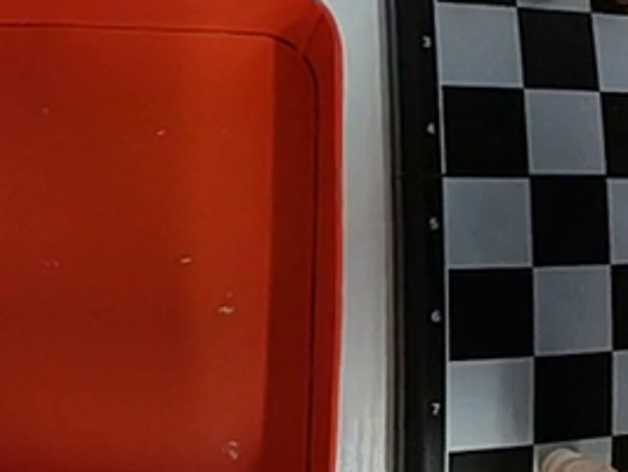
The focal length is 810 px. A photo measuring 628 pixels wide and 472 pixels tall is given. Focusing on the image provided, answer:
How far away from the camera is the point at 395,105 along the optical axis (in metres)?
0.28

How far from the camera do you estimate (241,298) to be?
10.90 inches

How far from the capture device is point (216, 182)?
0.28 meters

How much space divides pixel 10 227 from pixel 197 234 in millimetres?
66

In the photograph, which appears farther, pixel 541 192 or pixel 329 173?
pixel 541 192

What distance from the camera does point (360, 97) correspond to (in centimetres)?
29.0

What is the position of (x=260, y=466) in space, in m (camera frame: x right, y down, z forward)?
(-0.018, 0.080, 0.273)

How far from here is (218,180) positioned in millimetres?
279

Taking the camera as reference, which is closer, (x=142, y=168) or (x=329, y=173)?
(x=329, y=173)

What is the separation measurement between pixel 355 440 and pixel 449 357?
4.5cm

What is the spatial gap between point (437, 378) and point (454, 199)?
2.44 inches

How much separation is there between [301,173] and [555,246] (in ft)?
0.31

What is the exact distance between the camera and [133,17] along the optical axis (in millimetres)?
263

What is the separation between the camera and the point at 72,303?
26.9 centimetres

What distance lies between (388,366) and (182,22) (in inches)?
5.55

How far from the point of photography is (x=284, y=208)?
0.28 m

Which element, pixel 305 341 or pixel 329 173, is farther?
pixel 305 341

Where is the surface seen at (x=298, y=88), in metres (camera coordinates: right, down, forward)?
(-0.005, -0.053, 0.284)

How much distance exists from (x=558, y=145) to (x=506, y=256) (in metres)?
0.05

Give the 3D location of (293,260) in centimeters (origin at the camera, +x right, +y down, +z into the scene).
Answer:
(-0.7, 0.9, 28.0)

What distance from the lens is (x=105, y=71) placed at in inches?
10.85
